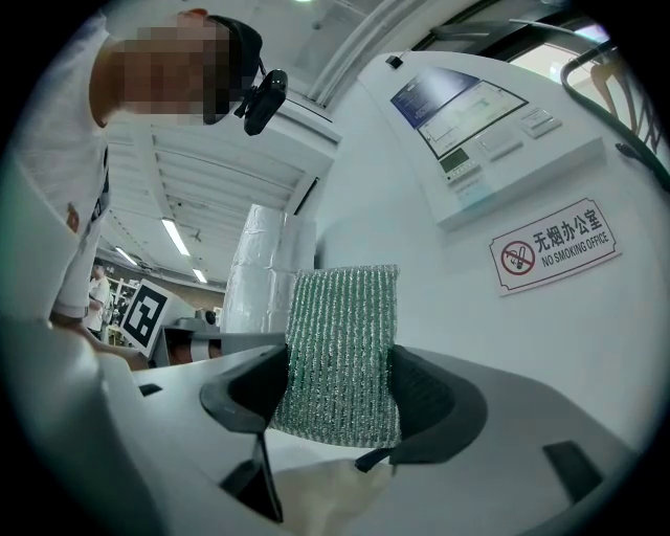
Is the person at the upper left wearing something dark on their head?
Yes, they have a dark cap or similar headwear on.

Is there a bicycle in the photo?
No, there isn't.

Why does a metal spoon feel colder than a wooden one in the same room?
Metal conducts heat away from your hand faster than wood does, so it feels colder even at the same temperature.

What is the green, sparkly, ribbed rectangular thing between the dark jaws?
A scrubbing pad

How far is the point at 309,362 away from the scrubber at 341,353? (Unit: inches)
0.8 inches

